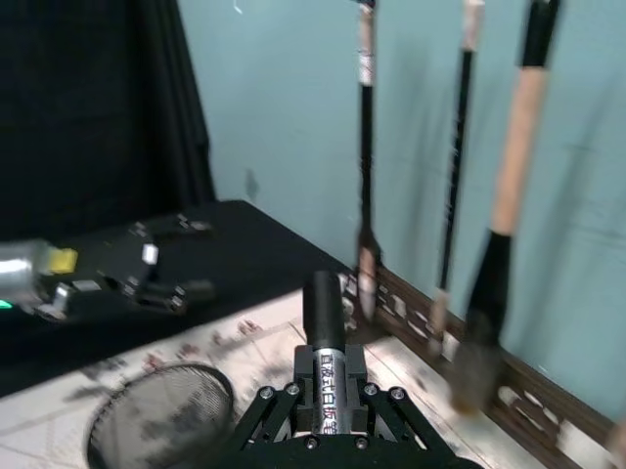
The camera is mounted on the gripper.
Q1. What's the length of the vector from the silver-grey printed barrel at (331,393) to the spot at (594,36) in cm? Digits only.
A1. 29.7

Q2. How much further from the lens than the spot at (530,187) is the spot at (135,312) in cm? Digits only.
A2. 17.9

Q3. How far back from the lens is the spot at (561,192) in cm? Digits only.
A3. 30.6

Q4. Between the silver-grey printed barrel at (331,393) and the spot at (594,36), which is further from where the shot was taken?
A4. spot at (594,36)

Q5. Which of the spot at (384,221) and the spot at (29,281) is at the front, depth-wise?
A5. spot at (29,281)

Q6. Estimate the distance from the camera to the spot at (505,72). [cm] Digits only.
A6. 32.1

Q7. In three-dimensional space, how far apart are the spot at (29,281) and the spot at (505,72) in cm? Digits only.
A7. 44.7

